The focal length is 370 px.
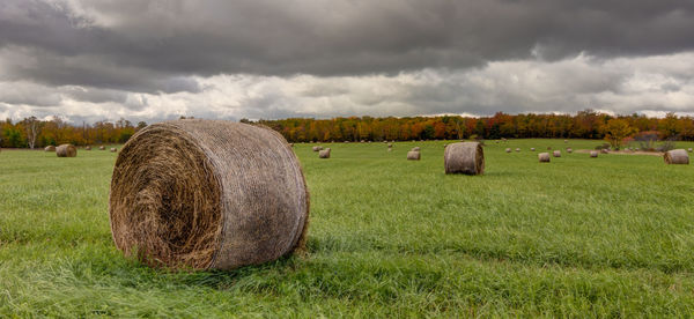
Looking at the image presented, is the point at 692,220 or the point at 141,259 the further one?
the point at 692,220

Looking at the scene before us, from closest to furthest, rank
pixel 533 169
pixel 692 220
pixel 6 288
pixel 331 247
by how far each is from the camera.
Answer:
pixel 6 288 → pixel 331 247 → pixel 692 220 → pixel 533 169

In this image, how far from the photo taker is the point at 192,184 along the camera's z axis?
15.5ft

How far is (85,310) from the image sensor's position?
10.4 ft

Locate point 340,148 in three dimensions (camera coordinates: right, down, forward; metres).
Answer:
(-1.10, -1.90, 63.19)

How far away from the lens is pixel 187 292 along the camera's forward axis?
3.78 meters

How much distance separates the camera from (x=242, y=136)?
5039 mm

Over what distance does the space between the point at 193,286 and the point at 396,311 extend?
2.24 m

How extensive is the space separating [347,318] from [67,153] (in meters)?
40.9

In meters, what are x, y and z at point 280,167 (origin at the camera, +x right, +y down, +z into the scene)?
(-0.92, 0.10, 5.02)

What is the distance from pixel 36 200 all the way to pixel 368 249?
28.4 feet

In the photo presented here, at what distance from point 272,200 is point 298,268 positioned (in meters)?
0.93

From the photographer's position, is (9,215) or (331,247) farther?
(9,215)

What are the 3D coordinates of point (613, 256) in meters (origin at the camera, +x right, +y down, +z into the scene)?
(3.53, 1.28, 4.84)

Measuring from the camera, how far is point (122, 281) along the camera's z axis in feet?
13.4

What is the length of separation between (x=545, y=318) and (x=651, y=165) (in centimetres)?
2625

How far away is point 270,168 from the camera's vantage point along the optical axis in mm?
4898

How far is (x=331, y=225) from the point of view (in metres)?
6.66

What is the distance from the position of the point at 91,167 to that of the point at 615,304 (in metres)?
25.2

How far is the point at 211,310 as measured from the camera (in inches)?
132

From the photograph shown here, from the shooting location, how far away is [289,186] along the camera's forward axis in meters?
4.99

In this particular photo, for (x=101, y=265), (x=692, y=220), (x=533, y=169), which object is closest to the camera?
(x=101, y=265)
